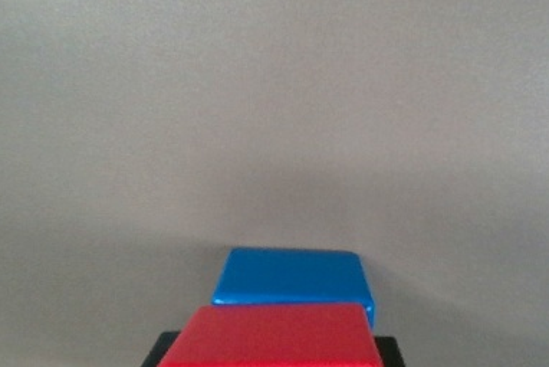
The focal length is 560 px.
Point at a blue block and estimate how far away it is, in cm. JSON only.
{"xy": [260, 275], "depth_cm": 18.3}
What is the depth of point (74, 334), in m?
0.210
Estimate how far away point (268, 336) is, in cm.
14.1
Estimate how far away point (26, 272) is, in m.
0.206
